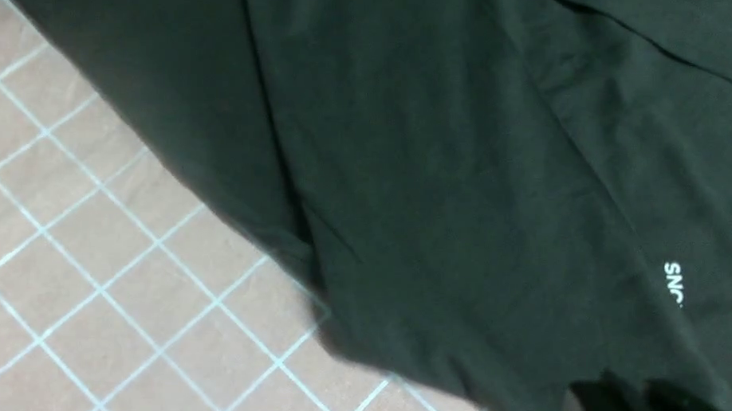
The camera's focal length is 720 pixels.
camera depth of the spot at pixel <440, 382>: 15.1 in.
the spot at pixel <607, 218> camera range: 17.2 in.
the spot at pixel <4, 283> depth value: 15.1 in.
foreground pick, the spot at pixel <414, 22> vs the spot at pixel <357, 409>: The spot at pixel <357, 409>.
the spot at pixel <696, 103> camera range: 18.7 in.
